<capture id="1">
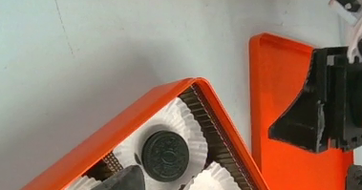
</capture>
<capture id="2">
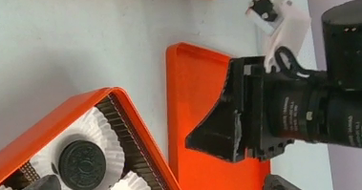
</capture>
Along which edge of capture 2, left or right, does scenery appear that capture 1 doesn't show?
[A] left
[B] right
B
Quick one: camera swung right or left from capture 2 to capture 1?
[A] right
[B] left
B
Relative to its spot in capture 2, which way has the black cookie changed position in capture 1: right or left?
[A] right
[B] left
A
